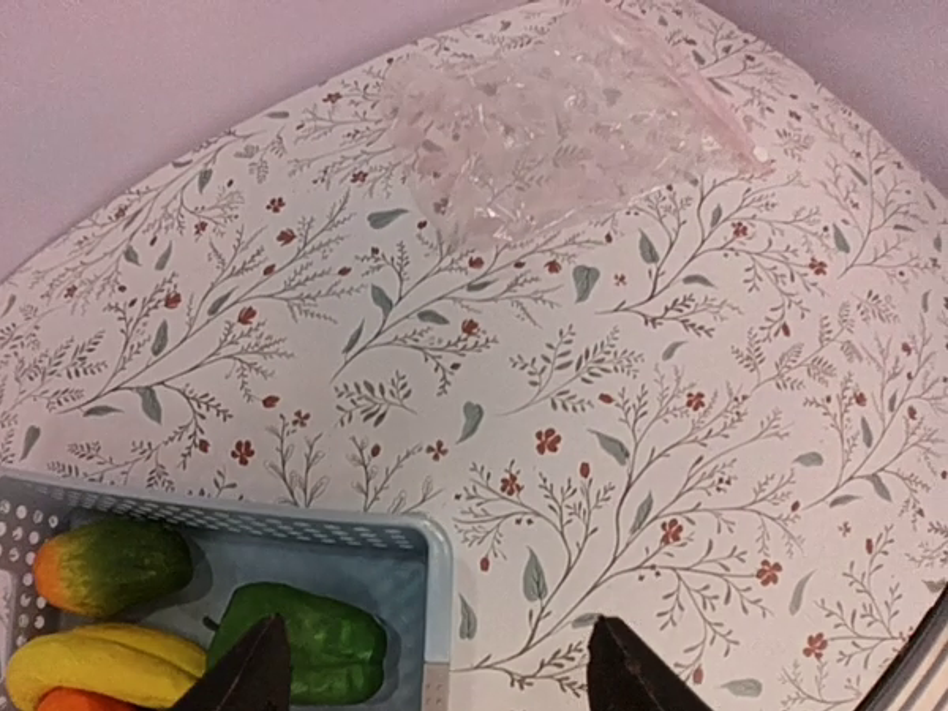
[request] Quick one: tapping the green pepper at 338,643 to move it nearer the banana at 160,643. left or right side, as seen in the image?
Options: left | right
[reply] right
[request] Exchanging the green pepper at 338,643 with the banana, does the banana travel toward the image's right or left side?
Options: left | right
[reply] right
